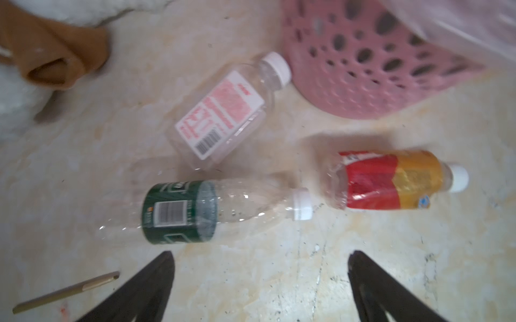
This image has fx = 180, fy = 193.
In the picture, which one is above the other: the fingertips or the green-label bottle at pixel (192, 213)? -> the green-label bottle at pixel (192, 213)
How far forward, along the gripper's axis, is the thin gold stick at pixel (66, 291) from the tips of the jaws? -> about 7 cm
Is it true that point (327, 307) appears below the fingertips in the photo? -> yes
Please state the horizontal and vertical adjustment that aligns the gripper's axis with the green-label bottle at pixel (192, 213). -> 6 cm left; 3 cm down
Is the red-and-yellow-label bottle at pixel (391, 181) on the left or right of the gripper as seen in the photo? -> right
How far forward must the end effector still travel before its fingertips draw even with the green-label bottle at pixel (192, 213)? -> about 7 cm
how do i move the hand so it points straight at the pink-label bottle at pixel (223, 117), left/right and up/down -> 4 cm left; 4 cm up
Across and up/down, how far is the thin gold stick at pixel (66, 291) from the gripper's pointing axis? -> 24 cm left; 15 cm down
